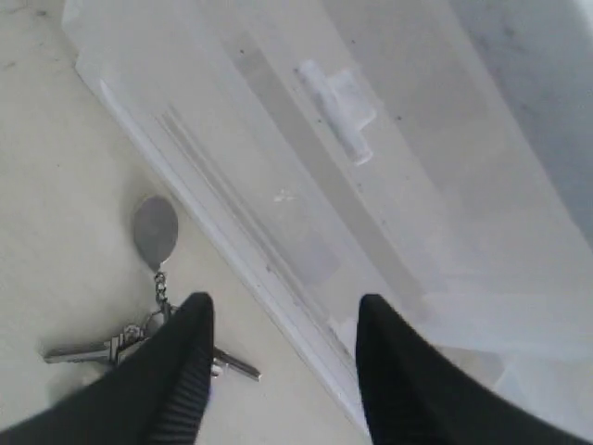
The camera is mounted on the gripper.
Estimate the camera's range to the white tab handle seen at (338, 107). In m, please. 0.115 m
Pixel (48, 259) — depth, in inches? 9.2 in
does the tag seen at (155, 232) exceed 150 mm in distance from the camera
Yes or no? yes
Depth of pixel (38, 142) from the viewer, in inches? 9.5 in
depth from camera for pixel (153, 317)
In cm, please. 25.3 cm
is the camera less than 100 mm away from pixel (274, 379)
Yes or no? no
